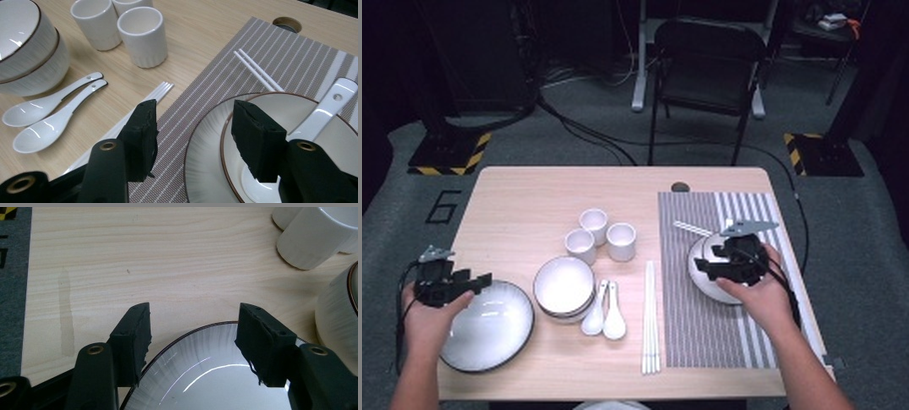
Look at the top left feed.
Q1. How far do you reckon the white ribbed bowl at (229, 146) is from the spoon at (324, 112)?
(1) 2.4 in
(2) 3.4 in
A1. (2)

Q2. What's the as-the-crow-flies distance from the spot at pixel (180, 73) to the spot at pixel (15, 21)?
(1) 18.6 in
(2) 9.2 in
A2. (2)

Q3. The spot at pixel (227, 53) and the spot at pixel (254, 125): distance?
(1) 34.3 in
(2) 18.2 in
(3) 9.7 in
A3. (3)

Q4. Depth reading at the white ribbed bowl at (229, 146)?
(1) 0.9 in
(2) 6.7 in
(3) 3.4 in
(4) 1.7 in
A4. (2)

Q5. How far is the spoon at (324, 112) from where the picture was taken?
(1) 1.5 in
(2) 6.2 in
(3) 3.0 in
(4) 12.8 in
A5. (2)

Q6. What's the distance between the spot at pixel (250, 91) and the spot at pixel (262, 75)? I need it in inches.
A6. 1.2 in

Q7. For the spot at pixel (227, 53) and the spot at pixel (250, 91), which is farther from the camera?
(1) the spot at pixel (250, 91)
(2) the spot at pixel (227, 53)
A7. (2)

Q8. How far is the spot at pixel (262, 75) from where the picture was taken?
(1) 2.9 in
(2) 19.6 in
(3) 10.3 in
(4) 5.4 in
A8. (3)

